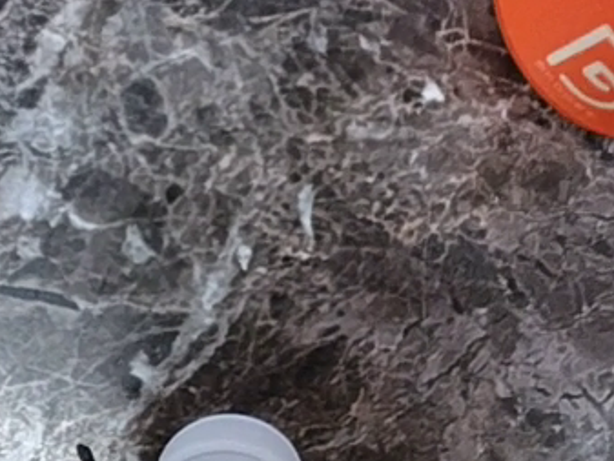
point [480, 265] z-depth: 11.3 cm.
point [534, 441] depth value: 11.5 cm.
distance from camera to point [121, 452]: 10.9 cm.
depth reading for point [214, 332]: 11.0 cm.
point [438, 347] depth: 11.3 cm.
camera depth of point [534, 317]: 11.4 cm.
